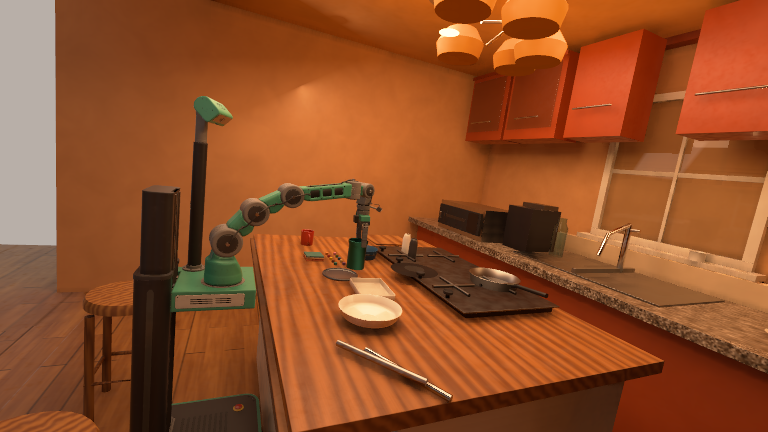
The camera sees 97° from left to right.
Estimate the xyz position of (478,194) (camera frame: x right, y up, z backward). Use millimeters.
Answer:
(1305, 297, -4686)

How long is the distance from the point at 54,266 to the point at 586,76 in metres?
5.528

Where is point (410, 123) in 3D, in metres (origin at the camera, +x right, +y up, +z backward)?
(0.320, 1.117, -4.097)

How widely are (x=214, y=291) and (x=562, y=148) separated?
140.73 inches

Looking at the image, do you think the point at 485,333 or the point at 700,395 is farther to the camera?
the point at 700,395

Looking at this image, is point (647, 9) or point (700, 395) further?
point (647, 9)

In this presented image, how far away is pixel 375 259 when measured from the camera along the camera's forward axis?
6.978 feet

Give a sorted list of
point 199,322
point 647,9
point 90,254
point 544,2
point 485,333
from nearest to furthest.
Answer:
point 485,333
point 544,2
point 647,9
point 199,322
point 90,254

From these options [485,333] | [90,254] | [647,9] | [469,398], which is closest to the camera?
[469,398]

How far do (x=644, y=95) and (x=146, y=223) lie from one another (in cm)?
329.7

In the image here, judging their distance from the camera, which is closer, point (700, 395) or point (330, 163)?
point (700, 395)

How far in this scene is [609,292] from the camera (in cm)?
204.1

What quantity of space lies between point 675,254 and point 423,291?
2223 millimetres

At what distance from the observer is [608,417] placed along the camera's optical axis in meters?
1.312

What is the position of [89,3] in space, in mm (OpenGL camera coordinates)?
(-2420, 1746, -2788)

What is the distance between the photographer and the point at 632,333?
191.8cm

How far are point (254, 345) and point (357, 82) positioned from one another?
2819 mm

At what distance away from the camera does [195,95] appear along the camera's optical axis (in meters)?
3.190

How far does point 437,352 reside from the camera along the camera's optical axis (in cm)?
111.1

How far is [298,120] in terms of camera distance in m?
3.589

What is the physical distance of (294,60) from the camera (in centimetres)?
346.9

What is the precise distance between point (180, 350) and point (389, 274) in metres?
1.730

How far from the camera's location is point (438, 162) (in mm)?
4347
